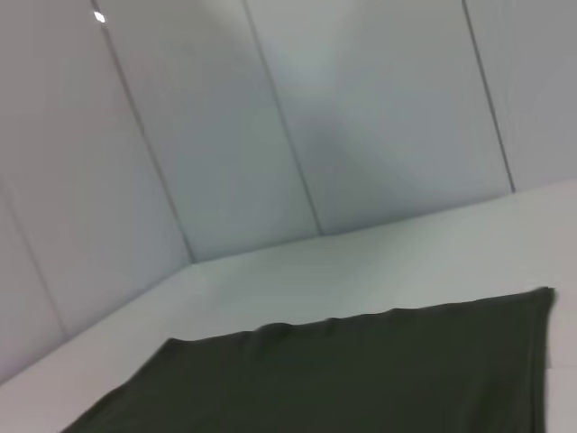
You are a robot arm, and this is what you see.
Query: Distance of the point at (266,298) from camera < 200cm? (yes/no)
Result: yes
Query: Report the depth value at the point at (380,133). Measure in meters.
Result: ~1.043m
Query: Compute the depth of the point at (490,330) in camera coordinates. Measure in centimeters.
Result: ~54.1cm
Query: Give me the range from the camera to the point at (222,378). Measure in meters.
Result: ~0.651m
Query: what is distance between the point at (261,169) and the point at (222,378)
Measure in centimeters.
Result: ~62.2cm
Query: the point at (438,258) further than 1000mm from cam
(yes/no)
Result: no
